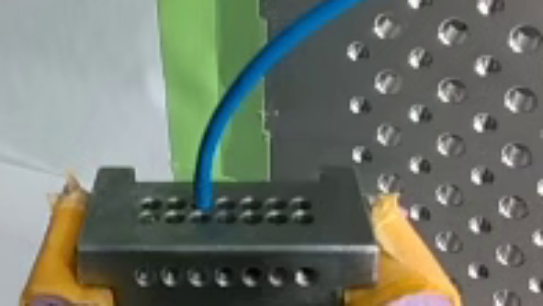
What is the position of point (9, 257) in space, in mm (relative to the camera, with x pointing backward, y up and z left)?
(-438, -56, 140)

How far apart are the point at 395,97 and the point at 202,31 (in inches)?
2.82

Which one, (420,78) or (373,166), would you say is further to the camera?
(373,166)

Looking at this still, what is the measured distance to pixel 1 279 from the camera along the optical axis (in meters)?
0.452

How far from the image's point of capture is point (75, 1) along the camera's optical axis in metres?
0.315

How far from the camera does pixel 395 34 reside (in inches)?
10.29

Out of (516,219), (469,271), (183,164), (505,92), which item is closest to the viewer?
(505,92)

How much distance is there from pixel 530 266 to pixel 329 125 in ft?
0.266

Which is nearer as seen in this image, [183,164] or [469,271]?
[469,271]

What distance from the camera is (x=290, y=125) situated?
0.977 feet

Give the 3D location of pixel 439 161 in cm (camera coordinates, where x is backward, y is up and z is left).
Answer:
(-27.9, -0.3, -5.5)

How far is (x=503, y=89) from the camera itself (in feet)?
0.839

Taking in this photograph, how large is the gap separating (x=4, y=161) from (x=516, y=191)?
0.245 metres

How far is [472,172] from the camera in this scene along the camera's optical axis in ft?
0.909

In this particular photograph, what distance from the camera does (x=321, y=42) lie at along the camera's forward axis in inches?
10.74

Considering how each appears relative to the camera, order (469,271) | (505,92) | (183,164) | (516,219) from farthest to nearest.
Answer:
(183,164)
(469,271)
(516,219)
(505,92)

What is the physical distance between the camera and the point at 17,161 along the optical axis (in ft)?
1.293

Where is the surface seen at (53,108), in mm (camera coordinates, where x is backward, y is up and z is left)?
(-358, 19, 96)

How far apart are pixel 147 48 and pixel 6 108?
0.104 m

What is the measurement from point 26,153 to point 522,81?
234 millimetres

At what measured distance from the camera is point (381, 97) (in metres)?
0.275

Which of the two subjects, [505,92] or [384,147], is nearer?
[505,92]
